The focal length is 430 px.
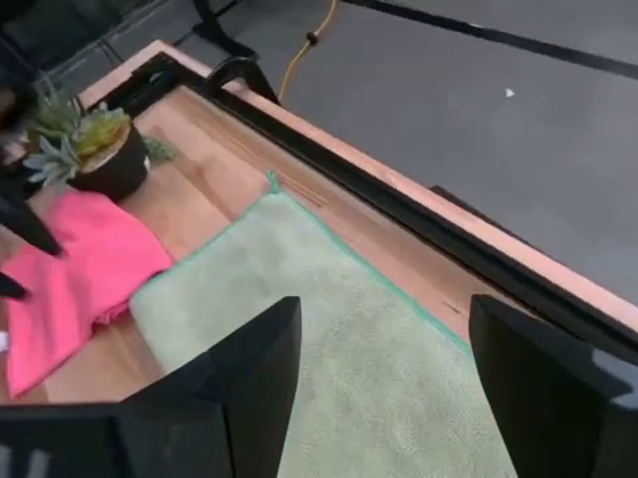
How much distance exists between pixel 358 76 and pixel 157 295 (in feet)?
6.089

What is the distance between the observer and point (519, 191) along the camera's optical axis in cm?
135.7

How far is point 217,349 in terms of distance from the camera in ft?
0.252

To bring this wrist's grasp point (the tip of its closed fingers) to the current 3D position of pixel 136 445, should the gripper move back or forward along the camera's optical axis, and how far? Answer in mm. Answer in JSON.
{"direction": "back", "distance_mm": 68}

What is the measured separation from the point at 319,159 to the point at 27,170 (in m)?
0.427

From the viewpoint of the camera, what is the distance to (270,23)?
2.683 m

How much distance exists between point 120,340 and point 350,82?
73.38 inches

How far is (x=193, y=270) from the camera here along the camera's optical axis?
1.408 ft

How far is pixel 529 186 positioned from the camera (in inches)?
53.40

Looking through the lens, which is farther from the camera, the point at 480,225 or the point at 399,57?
the point at 399,57

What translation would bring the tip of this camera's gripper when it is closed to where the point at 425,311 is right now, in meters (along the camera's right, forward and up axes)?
(0.063, 0.212, -0.036)

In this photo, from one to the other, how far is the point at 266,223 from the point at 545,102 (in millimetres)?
1510

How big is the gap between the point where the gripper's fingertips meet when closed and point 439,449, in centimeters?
20.0

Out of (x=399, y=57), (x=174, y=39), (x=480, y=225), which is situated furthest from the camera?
(x=174, y=39)

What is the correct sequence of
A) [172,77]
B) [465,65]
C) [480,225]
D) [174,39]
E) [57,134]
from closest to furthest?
[480,225] → [57,134] → [172,77] → [465,65] → [174,39]

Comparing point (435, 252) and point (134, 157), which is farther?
point (134, 157)

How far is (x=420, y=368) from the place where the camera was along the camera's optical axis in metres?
0.297

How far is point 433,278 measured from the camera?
33.4 cm

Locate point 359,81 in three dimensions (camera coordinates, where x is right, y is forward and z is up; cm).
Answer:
(19.5, 201.6, 74.0)

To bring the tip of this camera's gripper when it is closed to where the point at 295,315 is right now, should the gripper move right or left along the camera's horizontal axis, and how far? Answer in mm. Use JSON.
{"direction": "left", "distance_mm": 23}

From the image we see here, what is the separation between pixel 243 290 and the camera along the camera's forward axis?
1.289 ft

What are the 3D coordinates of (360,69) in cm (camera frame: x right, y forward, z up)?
(20.7, 207.5, 82.0)

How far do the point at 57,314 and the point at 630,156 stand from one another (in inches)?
60.78

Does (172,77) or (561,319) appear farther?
(172,77)

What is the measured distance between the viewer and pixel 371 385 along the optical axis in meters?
0.302

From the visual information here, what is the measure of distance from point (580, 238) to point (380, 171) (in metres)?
1.045

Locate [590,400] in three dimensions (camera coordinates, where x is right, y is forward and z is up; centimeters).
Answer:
(3.9, 5.8, -2.3)
